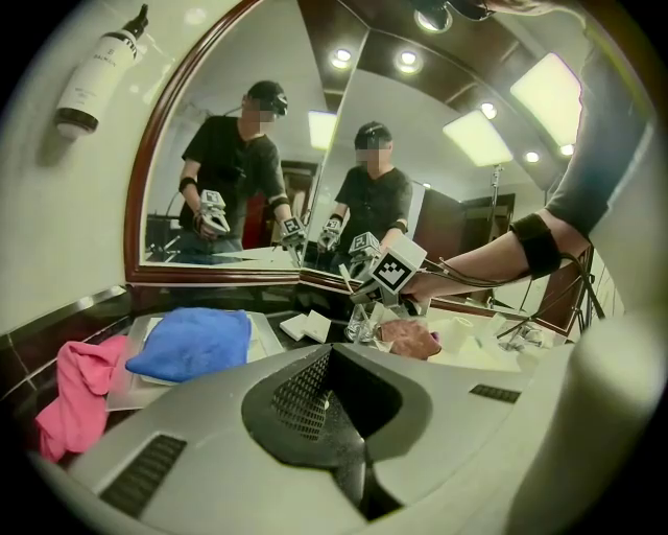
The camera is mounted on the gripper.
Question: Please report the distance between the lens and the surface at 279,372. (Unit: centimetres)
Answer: About 6.8 cm

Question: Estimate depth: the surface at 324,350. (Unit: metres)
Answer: About 0.097 m

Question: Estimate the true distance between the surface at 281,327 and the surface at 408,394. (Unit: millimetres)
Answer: About 356 mm

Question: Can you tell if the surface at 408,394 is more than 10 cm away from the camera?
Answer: No

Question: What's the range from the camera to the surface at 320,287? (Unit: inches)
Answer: About 17.0 in

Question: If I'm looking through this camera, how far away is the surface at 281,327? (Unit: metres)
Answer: About 0.356 m

